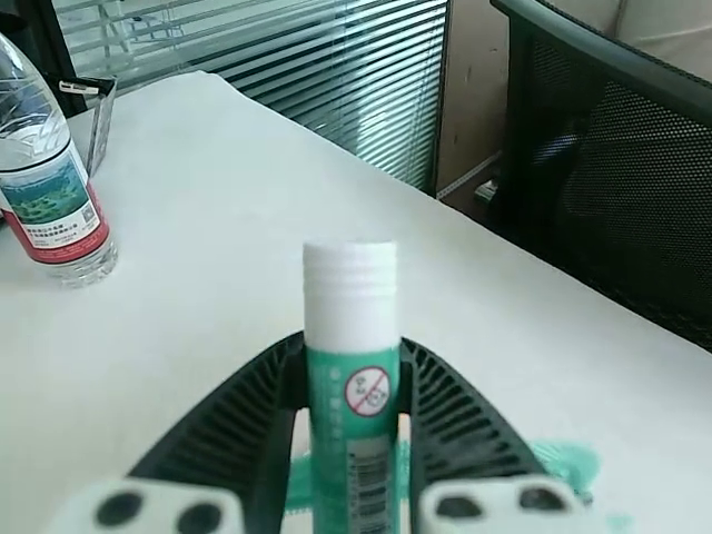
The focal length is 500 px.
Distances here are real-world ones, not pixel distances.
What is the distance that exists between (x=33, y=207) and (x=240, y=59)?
53.0 cm

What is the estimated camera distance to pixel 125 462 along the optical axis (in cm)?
32.1

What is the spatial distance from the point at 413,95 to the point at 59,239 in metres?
0.928

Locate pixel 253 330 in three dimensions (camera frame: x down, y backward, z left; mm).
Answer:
(51, -402, 91)

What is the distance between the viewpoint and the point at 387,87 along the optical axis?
1.080m

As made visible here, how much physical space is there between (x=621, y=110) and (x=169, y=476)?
492mm

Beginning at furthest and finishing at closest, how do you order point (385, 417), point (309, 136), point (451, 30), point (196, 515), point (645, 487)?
point (451, 30) → point (309, 136) → point (645, 487) → point (385, 417) → point (196, 515)

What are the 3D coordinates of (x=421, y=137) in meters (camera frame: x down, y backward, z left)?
(-0.326, -1.258, -0.135)

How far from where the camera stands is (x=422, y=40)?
3.518ft

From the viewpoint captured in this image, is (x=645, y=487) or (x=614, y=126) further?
(x=614, y=126)

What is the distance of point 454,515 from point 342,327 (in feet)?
0.170

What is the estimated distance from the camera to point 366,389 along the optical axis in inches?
4.71

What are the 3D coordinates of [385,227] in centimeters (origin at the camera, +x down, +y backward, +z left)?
(-4.0, -50.2, -1.8)

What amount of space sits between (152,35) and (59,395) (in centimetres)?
51.9

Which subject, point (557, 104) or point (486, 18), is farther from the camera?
point (486, 18)

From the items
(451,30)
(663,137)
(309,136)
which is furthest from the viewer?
(451,30)

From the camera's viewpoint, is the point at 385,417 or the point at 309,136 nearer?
the point at 385,417

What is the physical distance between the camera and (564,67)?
0.471m

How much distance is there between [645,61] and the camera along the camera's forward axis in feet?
1.304

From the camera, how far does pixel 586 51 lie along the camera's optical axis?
410 millimetres

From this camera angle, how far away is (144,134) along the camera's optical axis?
0.580 meters

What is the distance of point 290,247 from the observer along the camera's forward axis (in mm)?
470

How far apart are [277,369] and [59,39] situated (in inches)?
23.37
